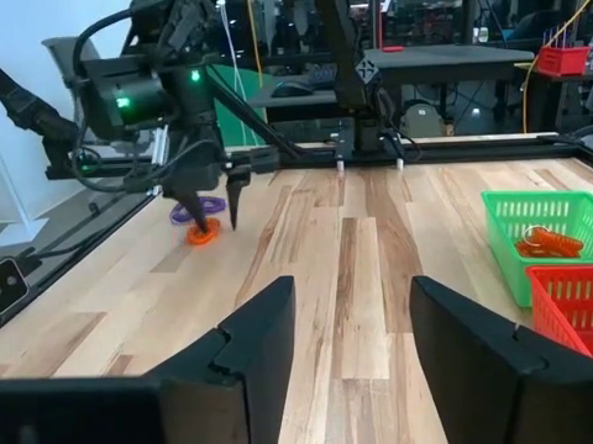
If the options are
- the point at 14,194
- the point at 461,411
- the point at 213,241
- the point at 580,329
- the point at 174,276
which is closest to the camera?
the point at 461,411

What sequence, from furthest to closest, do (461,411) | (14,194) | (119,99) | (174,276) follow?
(14,194), (174,276), (119,99), (461,411)

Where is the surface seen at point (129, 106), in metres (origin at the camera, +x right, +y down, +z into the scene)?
(-0.163, -0.113, 0.400)

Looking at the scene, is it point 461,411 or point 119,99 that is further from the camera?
point 119,99

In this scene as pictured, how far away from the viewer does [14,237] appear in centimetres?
230.0

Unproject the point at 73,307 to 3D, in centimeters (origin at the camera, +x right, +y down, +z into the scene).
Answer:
(-22.5, 8.7, 41.5)

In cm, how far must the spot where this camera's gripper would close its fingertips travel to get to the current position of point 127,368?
28.5

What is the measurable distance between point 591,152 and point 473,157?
0.190 metres

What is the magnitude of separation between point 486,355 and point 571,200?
442mm

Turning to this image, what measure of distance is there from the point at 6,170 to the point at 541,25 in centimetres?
349.6

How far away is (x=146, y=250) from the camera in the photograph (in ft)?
1.680

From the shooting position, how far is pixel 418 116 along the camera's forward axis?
9.300 feet

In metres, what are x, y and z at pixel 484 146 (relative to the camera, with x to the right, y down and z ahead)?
(0.354, -0.142, 0.734)

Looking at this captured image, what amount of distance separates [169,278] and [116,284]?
5.8 cm

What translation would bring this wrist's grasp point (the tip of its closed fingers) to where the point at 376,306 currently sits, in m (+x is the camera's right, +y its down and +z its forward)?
(0.058, 0.059, 0.258)

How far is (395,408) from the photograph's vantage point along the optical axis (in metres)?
0.268

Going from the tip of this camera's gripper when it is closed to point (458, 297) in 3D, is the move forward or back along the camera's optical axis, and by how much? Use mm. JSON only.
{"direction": "back", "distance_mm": 21}

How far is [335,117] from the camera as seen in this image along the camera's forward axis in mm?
1159

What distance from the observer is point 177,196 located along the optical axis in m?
0.495

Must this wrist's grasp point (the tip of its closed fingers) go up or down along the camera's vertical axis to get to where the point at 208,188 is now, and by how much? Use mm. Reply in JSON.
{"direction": "up", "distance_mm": 56}

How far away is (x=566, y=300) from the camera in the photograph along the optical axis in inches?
11.82

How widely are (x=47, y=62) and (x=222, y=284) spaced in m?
2.792

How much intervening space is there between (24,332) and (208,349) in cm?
40.8

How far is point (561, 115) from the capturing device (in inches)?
102.13

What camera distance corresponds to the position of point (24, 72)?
242.0 centimetres

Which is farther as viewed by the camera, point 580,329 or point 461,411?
point 580,329

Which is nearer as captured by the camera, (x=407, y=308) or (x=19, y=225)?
(x=407, y=308)
